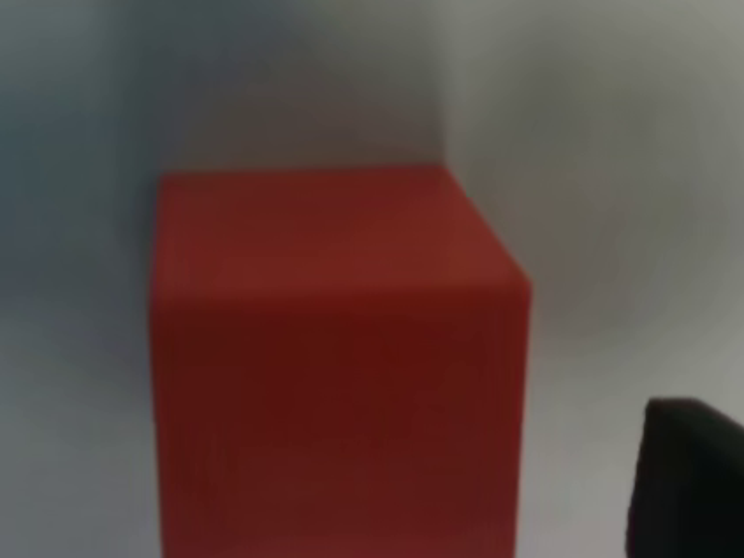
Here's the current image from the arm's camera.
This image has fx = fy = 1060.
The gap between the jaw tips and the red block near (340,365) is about 13 millimetres.
